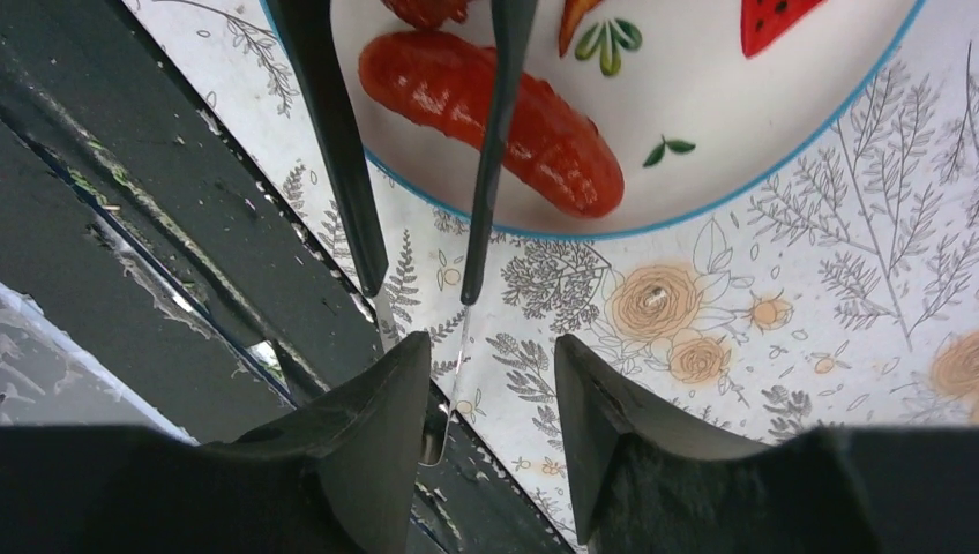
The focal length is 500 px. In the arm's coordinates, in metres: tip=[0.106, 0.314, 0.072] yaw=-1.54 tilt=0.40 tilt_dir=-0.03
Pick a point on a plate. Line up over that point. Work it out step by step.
Plate: pixel (704, 114)
Where the gripper would land: (489, 265)
Error right in the image ≈ 0.078 m
Error up in the image ≈ 0.057 m
Image right, in the arm's axes = (cos(yaw), sin(yaw)) = (cos(-1.54), sin(-1.54)) = (0.031, -1.000)
Image up, in the arm's axes = (-sin(yaw), cos(yaw)) = (1.000, 0.031)
Move = error right × image right + error up × image up = 0.078 × (0.031, -1.000) + 0.057 × (1.000, 0.031) = (0.059, -0.076) m
Target = tip + move = (0.106, 0.314) + (0.059, -0.076) = (0.165, 0.238) m
Length of the move = √(0.059² + (-0.076)²) = 0.096 m
Already lined up (within 0.02 m)? 0.096 ≥ 0.02, so no
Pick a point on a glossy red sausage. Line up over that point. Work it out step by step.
Glossy red sausage: pixel (426, 72)
Where the gripper would land: (489, 265)
Error right in the image ≈ -0.018 m
Error up in the image ≈ 0.074 m
Image right, in the arm's axes = (cos(yaw), sin(yaw)) = (cos(-1.54), sin(-1.54)) = (0.031, -1.000)
Image up, in the arm's axes = (-sin(yaw), cos(yaw)) = (1.000, 0.031)
Move = error right × image right + error up × image up = -0.018 × (0.031, -1.000) + 0.074 × (1.000, 0.031) = (0.073, 0.020) m
Target = tip + move = (0.106, 0.314) + (0.073, 0.020) = (0.179, 0.334) m
Length of the move = √(0.073² + 0.020²) = 0.076 m
Already lined up (within 0.02 m)? 0.076 ≥ 0.02, so no
